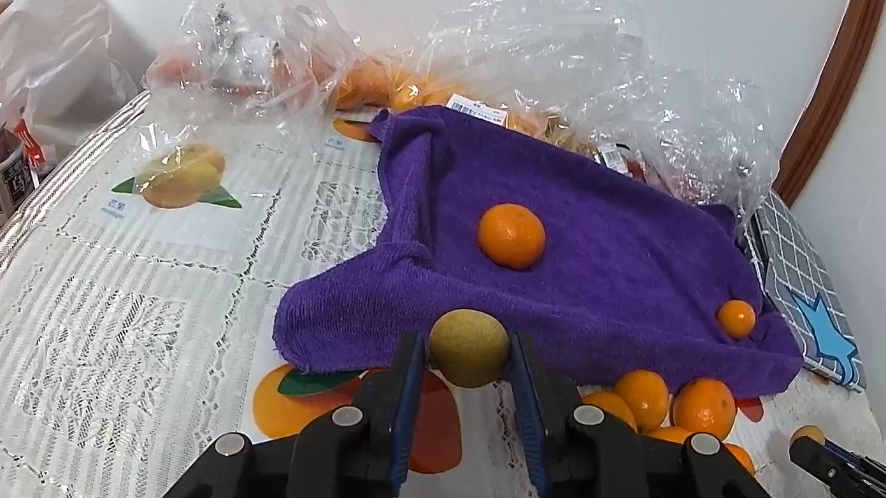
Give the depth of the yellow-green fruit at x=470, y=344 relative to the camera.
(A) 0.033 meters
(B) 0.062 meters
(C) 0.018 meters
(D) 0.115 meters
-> (D)
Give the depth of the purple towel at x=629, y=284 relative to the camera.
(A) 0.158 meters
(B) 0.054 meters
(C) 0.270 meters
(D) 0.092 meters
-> (C)
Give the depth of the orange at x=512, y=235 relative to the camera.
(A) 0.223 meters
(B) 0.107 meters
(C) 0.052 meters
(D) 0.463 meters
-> (A)
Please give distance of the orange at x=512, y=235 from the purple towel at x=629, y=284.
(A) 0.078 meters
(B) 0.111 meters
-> (B)
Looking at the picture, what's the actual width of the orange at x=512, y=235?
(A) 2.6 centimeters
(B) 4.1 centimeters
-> (B)
